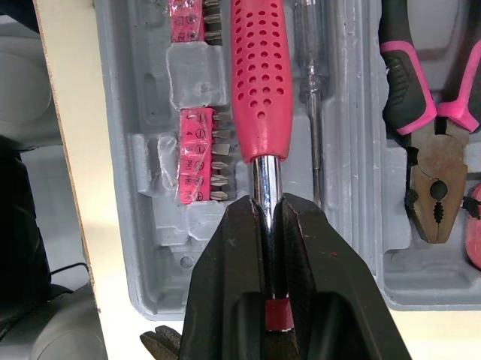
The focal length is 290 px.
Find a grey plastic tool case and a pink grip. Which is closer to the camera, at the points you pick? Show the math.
Grey plastic tool case: pixel (419, 275), depth ~ 15.1 cm
Pink grip: pixel (261, 65), depth ~ 10.1 cm
Compare the depths: 10.1 < 15.1
Answer: pink grip
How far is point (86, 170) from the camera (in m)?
0.169
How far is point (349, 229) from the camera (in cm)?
14.6
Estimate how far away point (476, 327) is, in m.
0.163
